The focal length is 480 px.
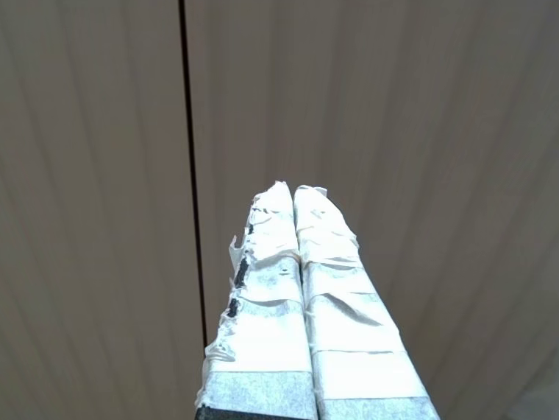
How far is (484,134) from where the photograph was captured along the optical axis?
39.0cm

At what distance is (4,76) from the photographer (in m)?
0.358

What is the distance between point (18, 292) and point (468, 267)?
0.480 meters

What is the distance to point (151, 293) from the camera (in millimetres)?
510

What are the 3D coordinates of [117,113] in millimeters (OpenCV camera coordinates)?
(-130, -76, 378)

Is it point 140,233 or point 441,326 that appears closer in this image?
point 140,233

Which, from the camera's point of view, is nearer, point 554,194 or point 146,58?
point 146,58

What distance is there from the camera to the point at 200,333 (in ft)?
1.821

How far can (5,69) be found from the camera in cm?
35.4

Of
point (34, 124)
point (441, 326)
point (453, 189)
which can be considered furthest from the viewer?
point (441, 326)

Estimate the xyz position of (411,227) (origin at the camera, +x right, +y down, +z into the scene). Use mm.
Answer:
(121, 16, 449)

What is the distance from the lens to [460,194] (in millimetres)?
426

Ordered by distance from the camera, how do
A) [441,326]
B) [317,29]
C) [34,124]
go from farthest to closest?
[441,326], [34,124], [317,29]

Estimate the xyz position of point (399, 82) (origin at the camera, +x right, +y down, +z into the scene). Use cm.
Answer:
(8.7, -9.3, 36.4)

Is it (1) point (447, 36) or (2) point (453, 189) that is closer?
(1) point (447, 36)

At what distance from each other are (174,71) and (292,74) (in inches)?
3.43

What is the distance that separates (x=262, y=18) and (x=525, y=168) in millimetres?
248

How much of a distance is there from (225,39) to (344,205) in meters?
0.175

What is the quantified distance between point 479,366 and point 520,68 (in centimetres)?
38.1

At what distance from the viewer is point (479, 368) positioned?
592 millimetres

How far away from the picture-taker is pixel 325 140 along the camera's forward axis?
1.291 ft

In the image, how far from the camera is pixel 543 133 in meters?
0.389

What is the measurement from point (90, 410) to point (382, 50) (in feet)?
2.057
